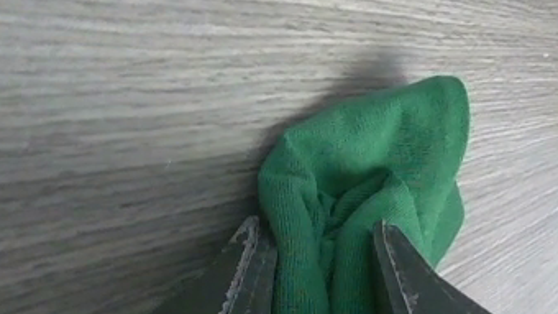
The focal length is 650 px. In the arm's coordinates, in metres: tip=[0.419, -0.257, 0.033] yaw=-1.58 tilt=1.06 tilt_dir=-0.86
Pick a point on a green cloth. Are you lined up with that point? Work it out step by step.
Green cloth: pixel (378, 158)
Spot straight below the gripper: (323, 237)
Gap right in the picture ≈ 0.024 m
Gap up in the picture ≈ 0.013 m
Picture right, in the arm's axes = (cos(yaw), sin(yaw)) = (cos(-1.58), sin(-1.58)) = (-0.009, -1.000)
Picture up, in the arm's axes = (-sin(yaw), cos(yaw)) = (1.000, -0.009)
Move = gap right × picture right + gap up × picture up = 0.024 × (-0.009, -1.000) + 0.013 × (1.000, -0.009) = (0.013, -0.024) m
Goal = tip + move = (0.419, -0.257) + (0.013, -0.024) = (0.432, -0.281) m
Length of the move = √(0.013² + (-0.024)²) = 0.027 m
Lined up (within 0.02 m)? 0.027 ≥ 0.02, so no
